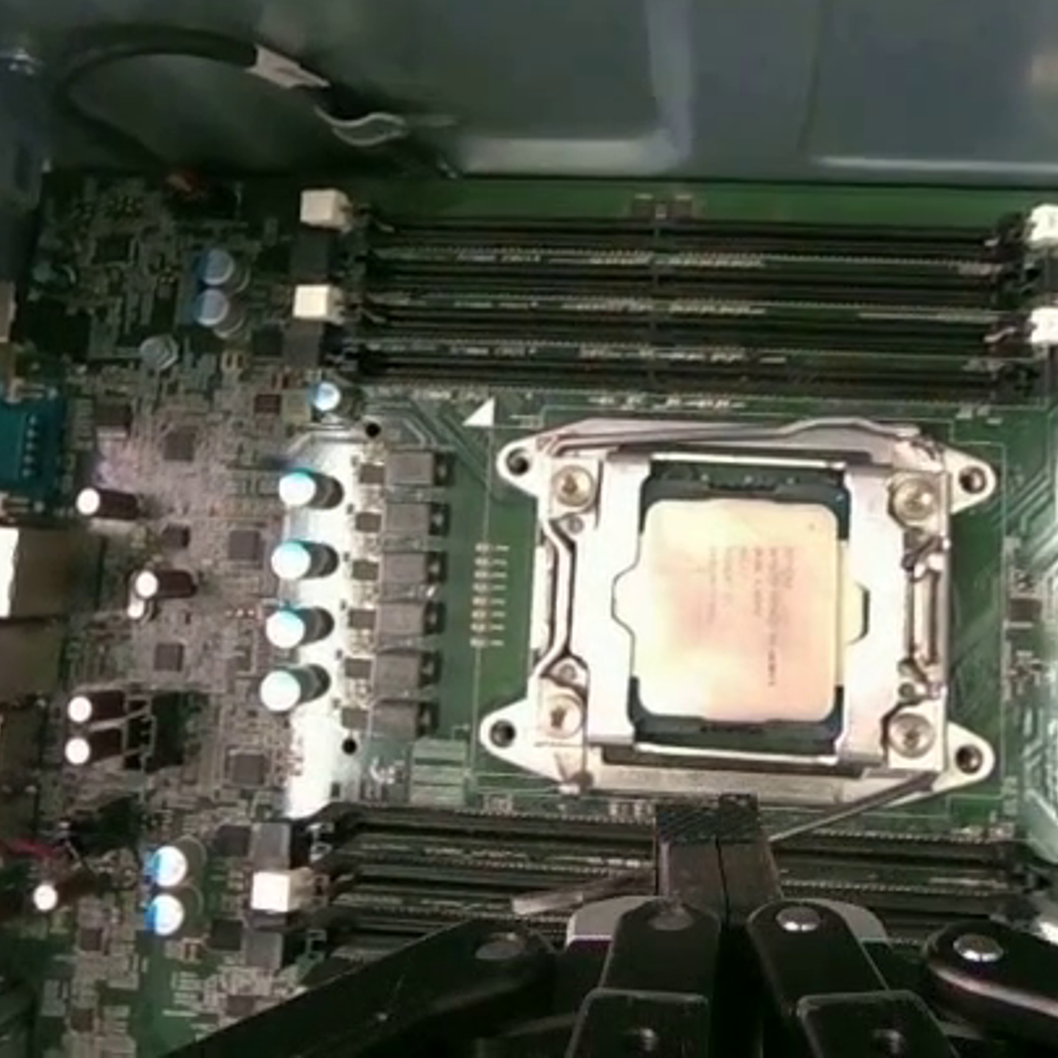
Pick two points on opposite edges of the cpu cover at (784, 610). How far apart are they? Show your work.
Actual size: about 8.2 cm
Edges: (535, 608), (948, 612)
Size in pixels = sqrt((948 - 535)^2 + (612 - 608)^2) = 413 px
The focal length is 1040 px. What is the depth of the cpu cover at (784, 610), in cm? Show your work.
Depth = focal length * actual size / size in pixels = 1040 * 8.2 / 413 = 20.6 cm
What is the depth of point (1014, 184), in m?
0.218
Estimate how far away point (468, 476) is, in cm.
21.9
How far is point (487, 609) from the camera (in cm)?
21.5
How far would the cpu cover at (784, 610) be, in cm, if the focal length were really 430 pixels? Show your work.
Depth = focal length * actual size / size in pixels = 430 * 8.2 / 413 = 8.5 cm
